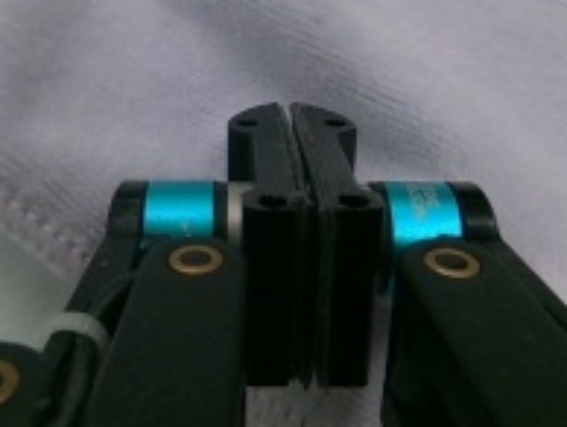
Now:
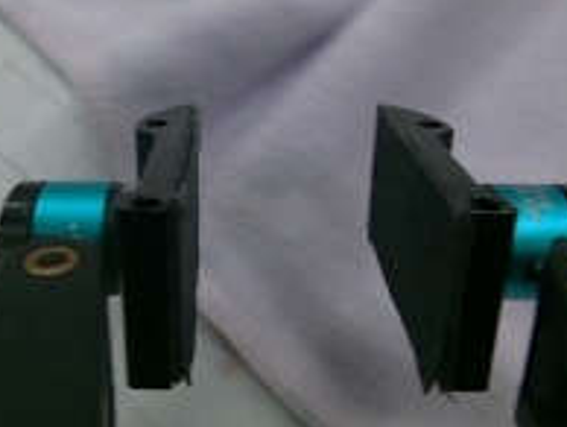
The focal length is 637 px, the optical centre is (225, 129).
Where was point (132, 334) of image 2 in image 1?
on the gripper
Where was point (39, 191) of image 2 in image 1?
on the gripper
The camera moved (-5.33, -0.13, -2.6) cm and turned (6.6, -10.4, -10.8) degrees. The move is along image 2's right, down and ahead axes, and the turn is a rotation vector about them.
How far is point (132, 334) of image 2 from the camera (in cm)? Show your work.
Same point in image 1: it moves with the camera, so can't triangulate
Depth by eye ~ 7.8 cm
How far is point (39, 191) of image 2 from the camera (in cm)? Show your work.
Same point in image 1: it moves with the camera, so can't triangulate
Depth by eye ~ 8.6 cm
